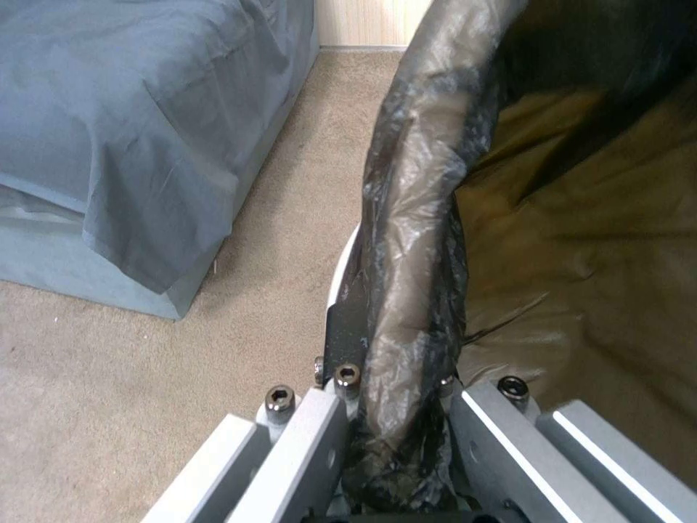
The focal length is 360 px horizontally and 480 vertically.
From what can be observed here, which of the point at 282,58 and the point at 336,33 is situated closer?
the point at 282,58

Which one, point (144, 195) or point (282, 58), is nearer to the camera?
point (144, 195)

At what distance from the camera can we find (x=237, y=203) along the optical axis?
642 mm

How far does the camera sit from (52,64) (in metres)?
0.42

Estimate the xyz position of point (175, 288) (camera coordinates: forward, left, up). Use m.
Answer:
(0.543, 0.265, -0.025)

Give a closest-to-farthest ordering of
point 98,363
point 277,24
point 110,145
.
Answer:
point 110,145 → point 98,363 → point 277,24

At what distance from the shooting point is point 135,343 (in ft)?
1.86

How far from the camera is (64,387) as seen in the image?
20.91 inches

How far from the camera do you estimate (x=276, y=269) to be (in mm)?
625

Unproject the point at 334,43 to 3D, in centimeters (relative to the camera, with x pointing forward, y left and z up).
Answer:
(102.6, 3.9, 48.7)

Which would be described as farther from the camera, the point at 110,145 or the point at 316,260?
the point at 316,260

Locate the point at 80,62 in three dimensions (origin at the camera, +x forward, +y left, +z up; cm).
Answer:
(42.4, 32.3, 18.6)

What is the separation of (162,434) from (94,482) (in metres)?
0.09

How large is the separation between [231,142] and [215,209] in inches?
4.58

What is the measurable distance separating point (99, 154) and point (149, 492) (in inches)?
12.50

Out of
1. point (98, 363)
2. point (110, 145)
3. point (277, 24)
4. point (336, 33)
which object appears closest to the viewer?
point (110, 145)

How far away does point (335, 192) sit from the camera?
0.71 m

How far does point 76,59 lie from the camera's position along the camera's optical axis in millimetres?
427

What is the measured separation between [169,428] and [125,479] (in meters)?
0.07

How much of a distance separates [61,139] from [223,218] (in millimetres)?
180

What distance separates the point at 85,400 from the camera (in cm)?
52.0

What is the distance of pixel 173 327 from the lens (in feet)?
1.90

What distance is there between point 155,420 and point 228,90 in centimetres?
37.6
